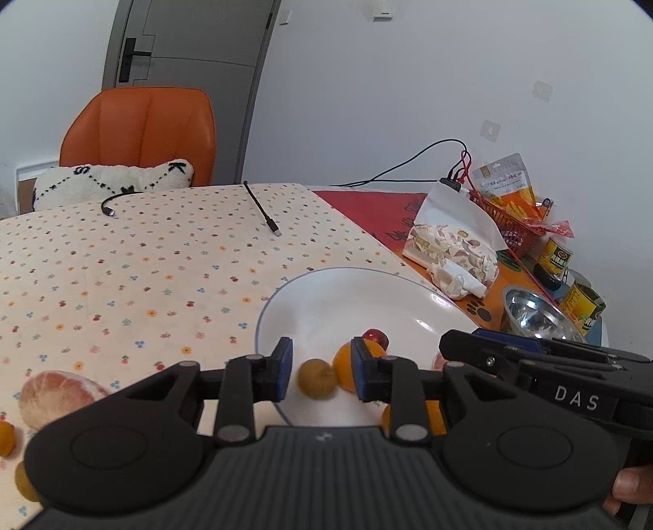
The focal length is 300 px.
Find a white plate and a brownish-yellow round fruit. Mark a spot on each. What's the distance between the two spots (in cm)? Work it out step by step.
White plate: pixel (323, 308), depth ≈ 25.7 cm
Brownish-yellow round fruit: pixel (316, 376), depth ≈ 19.0 cm
Difference in the image plane ≈ 3.7 cm
Depth difference = 25.7 − 19.0 = 6.7 cm
Straight-line distance = √(difference in the image plane² + depth difference²) = √(3.7² + 6.7²) = 7.7 cm
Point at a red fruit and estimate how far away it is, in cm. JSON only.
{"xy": [377, 335], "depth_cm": 22.9}
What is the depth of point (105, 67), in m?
0.891
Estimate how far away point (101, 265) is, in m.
0.249
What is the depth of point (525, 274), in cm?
53.3
